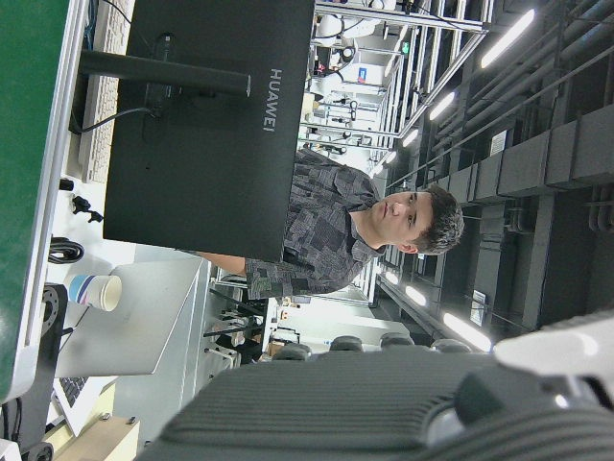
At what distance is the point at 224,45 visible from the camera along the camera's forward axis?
0.77 metres

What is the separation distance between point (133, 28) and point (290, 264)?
60.2cm

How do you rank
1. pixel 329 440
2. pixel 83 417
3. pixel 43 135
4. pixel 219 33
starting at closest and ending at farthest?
1. pixel 329 440
2. pixel 43 135
3. pixel 219 33
4. pixel 83 417

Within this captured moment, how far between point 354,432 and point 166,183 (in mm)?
764

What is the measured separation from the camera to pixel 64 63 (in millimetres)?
325

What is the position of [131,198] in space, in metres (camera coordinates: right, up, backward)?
(-0.316, 0.064, -0.797)

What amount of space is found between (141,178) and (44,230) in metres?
0.50

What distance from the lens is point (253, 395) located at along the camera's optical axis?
0.09m

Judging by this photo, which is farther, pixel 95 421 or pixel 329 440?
pixel 95 421

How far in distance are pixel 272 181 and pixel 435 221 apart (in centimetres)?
46.0

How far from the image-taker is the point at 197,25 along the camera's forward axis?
77.4 centimetres

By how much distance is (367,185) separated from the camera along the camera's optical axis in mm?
1194

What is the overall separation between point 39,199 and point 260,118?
50.2 cm

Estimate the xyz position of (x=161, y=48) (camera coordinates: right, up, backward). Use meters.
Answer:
(-0.260, 0.328, -0.787)

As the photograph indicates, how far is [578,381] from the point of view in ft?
0.26

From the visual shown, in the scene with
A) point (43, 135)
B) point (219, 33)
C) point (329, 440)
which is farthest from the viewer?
point (219, 33)

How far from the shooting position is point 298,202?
114.0 centimetres

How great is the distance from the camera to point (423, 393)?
9.0 cm

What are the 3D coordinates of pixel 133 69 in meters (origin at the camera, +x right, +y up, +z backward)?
(-0.278, 0.261, -0.708)

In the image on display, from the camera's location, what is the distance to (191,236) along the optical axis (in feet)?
2.62

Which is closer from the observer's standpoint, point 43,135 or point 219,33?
point 43,135

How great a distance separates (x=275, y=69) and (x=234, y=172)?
0.624 feet

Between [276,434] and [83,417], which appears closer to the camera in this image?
[276,434]
